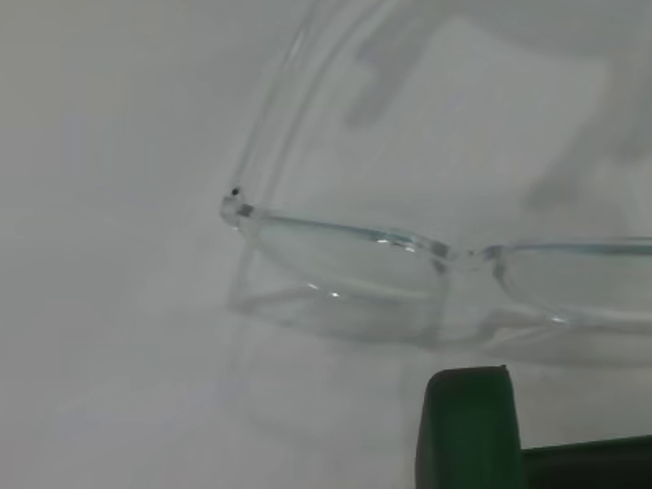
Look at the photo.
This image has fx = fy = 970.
Prompt: Point (x=635, y=185) and point (x=59, y=207): which of them is farther from the lens?
Response: point (x=59, y=207)

Prompt: What's the range from the camera to point (x=601, y=72)? (Unit: cm) Roughly is fine.
Response: 32cm

Prompt: Quick one: depth of point (x=104, y=239)? (Unit: cm) Roughly is fine.
Response: 35cm

Prompt: Could you estimate how far point (x=337, y=187) is from the camera? (Unit: cm) Roughly is fine.
Response: 33cm

Prompt: At what distance from the camera does point (x=346, y=279) appear? (Unit: cm) Roughly is fine.
Response: 31cm

Prompt: Give me the depth of point (x=375, y=45). (Unit: cm) Roughly is fine.
Response: 35cm

Prompt: How far do you reckon point (x=635, y=185) is from point (x=346, y=279)? (Unit: cm) Roughly is fine.
Response: 9cm

Prompt: Next, the distance between point (x=375, y=45) and point (x=601, y=72). (Unit: cm) Roughly is fine.
Response: 8cm

